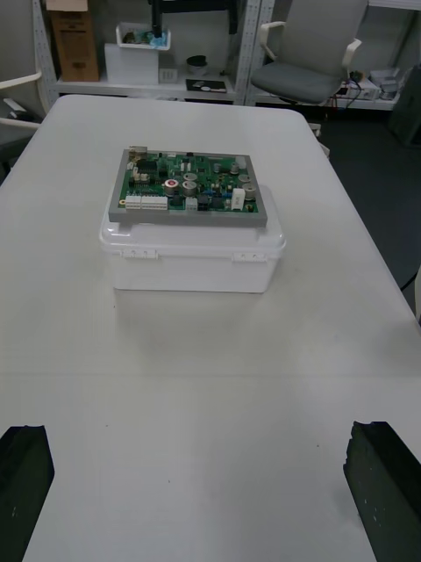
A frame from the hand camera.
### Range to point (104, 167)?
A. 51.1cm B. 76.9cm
B.

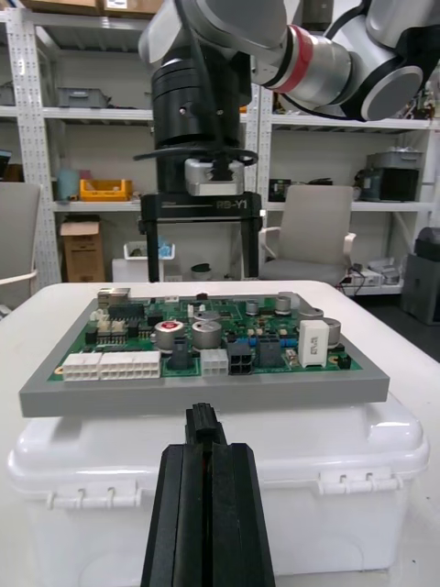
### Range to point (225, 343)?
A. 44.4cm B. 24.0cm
B.

